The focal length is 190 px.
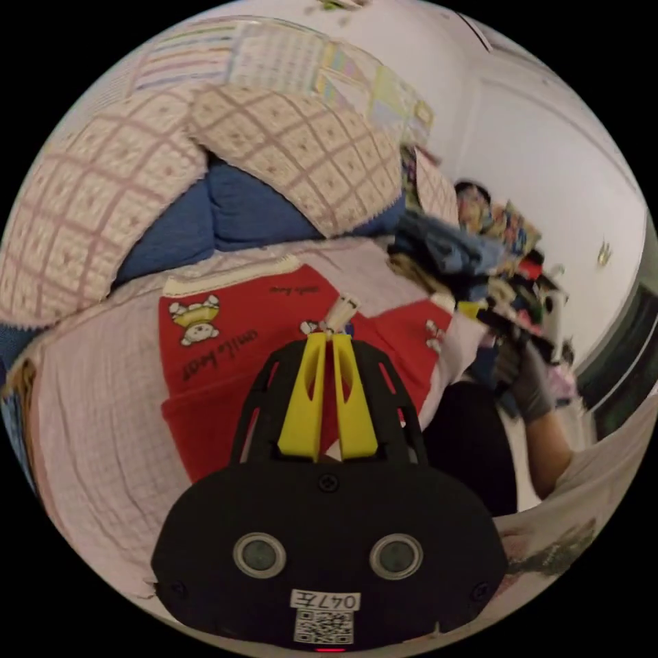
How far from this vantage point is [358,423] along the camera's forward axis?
7.0 centimetres

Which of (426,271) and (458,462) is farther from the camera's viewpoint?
(426,271)

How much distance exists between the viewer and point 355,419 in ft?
0.235

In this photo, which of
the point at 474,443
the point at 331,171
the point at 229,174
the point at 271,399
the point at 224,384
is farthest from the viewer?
the point at 331,171

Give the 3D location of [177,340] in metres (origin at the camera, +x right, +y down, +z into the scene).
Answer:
(-0.292, 0.014, 0.298)

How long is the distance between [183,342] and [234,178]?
1.759 feet

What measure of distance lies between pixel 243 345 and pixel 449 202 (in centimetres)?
198.3

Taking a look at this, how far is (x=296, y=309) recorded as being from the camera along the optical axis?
0.436m

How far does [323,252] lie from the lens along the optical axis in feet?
2.241

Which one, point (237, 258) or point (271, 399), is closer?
point (271, 399)

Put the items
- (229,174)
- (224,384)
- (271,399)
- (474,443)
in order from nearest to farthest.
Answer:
(271,399) < (224,384) < (474,443) < (229,174)

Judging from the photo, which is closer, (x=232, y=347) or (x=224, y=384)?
(x=224, y=384)

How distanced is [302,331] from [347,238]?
65.4 cm

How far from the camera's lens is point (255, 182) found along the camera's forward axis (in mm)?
483

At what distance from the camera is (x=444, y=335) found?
20.01 inches

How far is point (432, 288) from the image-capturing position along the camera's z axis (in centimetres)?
68.2

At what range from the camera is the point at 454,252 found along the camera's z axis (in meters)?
0.572

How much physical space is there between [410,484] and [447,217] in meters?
1.956

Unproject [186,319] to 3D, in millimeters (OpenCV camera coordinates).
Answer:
(-307, -30, 339)

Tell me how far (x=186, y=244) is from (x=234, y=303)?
0.301 metres

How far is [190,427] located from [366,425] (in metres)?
0.267

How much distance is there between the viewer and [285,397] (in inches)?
3.12

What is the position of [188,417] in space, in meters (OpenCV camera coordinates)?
(-0.202, 0.119, 0.213)
